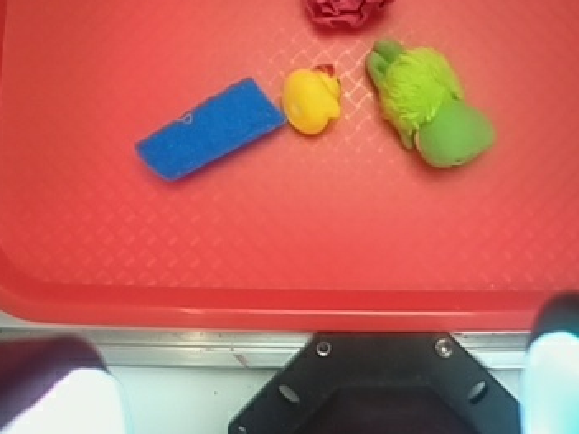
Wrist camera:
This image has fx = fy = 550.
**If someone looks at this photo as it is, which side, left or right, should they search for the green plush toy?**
Right

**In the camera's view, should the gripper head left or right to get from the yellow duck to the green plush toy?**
Right

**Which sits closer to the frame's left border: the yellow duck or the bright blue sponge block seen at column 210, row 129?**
The bright blue sponge block

